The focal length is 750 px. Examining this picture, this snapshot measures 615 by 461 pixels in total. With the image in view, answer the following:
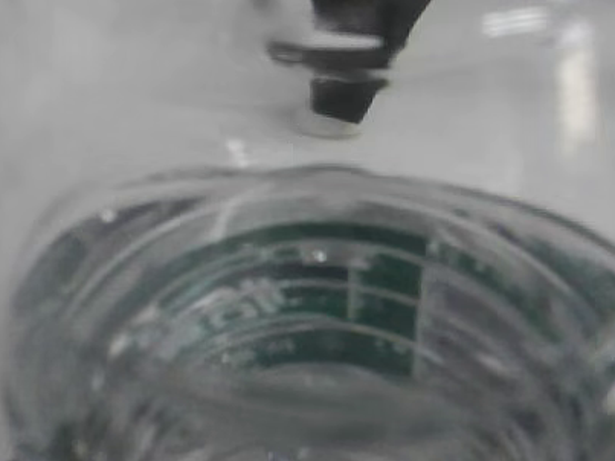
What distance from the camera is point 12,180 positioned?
0.841 feet

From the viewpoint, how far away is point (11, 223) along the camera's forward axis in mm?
235

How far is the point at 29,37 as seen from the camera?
14.11 inches

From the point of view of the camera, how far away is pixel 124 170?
0.873 feet

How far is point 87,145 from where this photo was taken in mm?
279

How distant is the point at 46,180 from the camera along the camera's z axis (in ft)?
0.845

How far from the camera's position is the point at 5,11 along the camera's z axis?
0.384 metres
